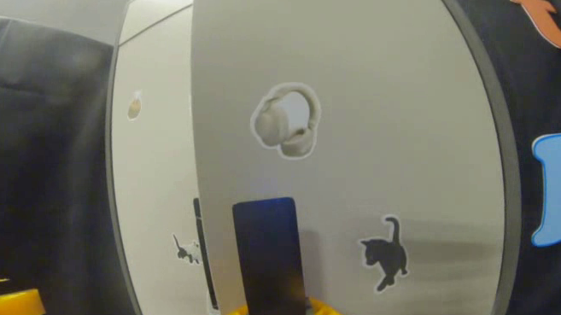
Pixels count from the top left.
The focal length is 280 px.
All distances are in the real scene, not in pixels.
straight-line distance point (355,177) to point (47,219): 555 mm
camera-to-point (265,214) distance: 130 mm
point (264,229) z-depth: 128 mm
distance from point (271,215) to point (76,224): 511 mm
camera depth of point (271,215): 129 mm
camera range to point (76,224): 424 mm
